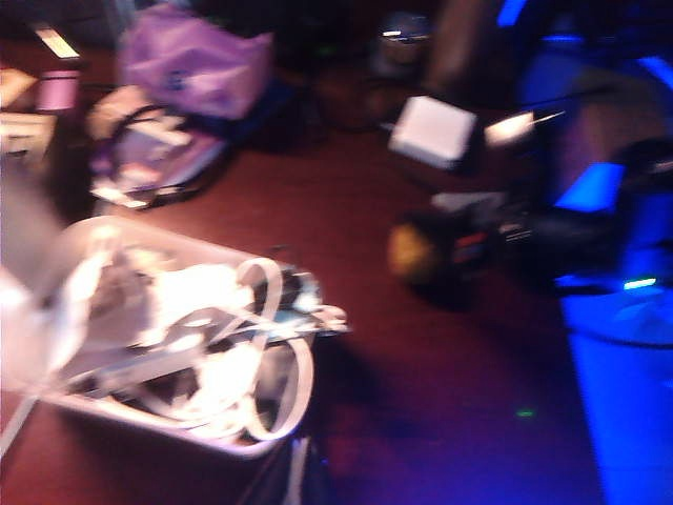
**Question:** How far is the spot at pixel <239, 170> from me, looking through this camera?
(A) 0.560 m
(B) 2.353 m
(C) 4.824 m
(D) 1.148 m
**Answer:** A

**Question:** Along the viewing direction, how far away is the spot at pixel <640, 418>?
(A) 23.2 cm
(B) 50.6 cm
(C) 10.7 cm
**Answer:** B

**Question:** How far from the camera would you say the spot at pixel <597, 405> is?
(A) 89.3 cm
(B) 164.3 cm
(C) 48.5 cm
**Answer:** C

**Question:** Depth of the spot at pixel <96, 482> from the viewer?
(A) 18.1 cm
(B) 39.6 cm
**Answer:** B

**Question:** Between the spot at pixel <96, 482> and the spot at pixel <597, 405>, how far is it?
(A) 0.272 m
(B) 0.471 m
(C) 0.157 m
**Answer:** B

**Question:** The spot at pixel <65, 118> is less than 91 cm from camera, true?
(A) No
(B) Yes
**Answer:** B

